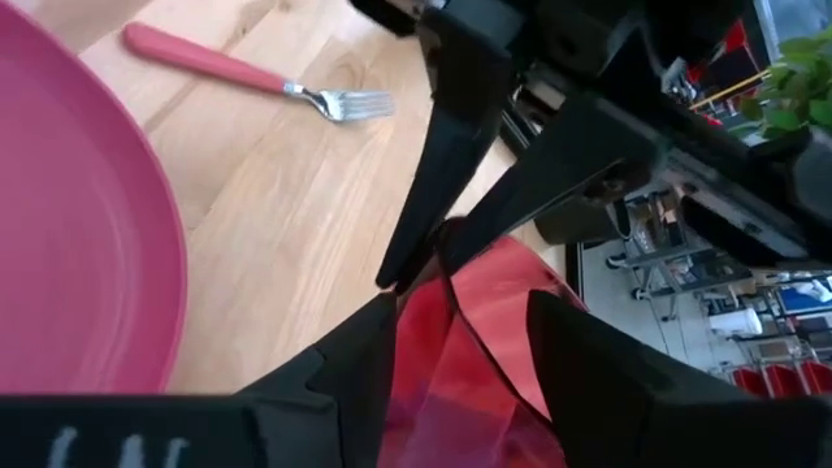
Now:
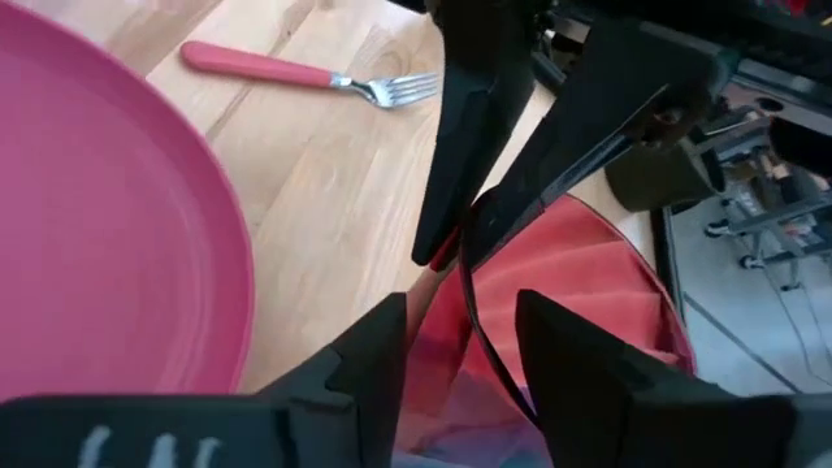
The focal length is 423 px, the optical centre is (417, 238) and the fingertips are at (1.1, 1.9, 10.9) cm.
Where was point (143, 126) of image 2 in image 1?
[72, 110]
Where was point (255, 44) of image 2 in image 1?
[207, 37]
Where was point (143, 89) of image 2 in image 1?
[77, 69]
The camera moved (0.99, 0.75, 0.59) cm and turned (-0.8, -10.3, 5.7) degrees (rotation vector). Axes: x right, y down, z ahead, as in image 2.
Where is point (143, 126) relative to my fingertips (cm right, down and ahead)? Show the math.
In image 1: (72, 110)
Lens distortion: small
With the camera's turn undone = (72, 110) rotated by (0.8, 10.3, -5.7) degrees = (173, 146)
Parallax in x = 173 − 143 = 30 px
Pixels from centre = 173 − 417 = -244 px
Depth = (focal length × move right − pixels from centre × move ahead) / parallax = (423 × 0.99 − (-244) × 0.59) / 30 = (418.77 − (-143.96)) / 30 = 562.73 / 30 = 18.8 cm
Right of the camera = (x − centre x) × depth / focal length = (143 − 417) × 18.8 / 423 = -12.2 cm
Down from the camera = (y − centre y) × depth / focal length = (126 − 238) × 18.8 / 423 = -5.0 cm
Offset = (right, down, depth) − fingertips = (-12.2, -5.0, 18.8) − (1.1, 1.9, 10.9) = (-13.3, -6.9, 7.9) cm
Between the fingers? no
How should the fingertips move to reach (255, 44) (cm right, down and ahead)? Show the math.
In image 1: (207, 37)
Lens distortion: small
With the camera's turn undone = (207, 37) rotated by (0.8, 10.3, -5.7) degrees = (276, 61)
Parallax in x = 276 − 255 = 21 px
Pixels from centre = 276 − 417 = -141 px
Depth = (focal length × move right − pixels from centre × move ahead) / parallax = (423 × 0.99 − (-141) × 0.59) / 21 = (418.77 − (-83.19)) / 21 = 501.96 / 21 = 23.9 cm
Right of the camera = (x − centre x) × depth / focal length = (255 − 417) × 23.9 / 423 = -9.2 cm
Down from the camera = (y − centre y) × depth / focal length = (44 − 238) × 23.9 / 423 = -11.0 cm
Offset = (right, down, depth) − fingertips = (-9.2, -11.0, 23.9) − (1.1, 1.9, 10.9) = (-10.3, -12.9, 13.0) cm
Between the fingers? no
